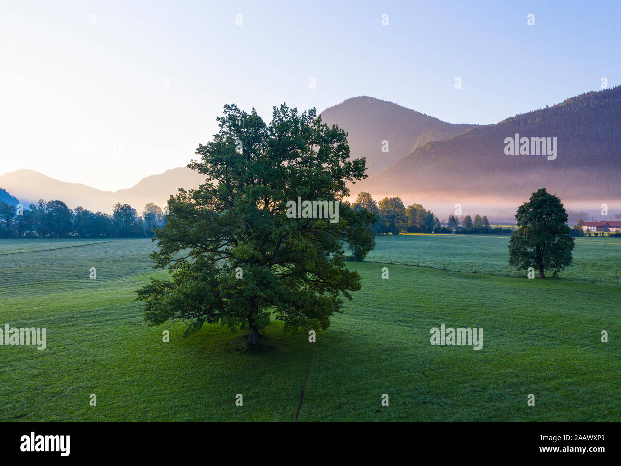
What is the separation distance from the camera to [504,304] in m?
32.8

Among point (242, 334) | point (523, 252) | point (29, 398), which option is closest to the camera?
point (29, 398)

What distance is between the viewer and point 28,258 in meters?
64.5

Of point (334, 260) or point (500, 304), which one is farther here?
point (500, 304)

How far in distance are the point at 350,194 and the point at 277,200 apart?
5044 millimetres

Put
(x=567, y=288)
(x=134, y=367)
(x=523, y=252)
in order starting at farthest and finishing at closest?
(x=523, y=252) → (x=567, y=288) → (x=134, y=367)

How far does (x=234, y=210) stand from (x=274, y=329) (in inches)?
435

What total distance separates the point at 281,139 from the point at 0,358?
868 inches

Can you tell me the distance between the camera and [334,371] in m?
17.1

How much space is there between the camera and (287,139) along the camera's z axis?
18444 millimetres

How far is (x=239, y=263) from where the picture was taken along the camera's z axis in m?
17.4

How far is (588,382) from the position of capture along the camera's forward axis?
51.8ft

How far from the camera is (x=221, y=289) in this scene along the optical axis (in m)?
16.1

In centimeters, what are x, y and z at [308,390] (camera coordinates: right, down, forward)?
(-10, 807, 1503)

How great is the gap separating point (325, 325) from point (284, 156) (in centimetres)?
1091

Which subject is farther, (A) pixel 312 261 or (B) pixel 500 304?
(B) pixel 500 304

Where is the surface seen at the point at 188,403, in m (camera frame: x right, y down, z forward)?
(-5.71, 7.97, 13.77)

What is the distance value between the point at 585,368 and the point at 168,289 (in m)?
25.8

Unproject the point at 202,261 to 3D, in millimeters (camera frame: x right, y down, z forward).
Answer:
(-6812, 1748, 18490)

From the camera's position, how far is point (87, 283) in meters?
43.4

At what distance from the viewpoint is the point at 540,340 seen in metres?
22.7

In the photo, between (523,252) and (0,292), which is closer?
(0,292)

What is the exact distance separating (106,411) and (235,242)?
1028 cm
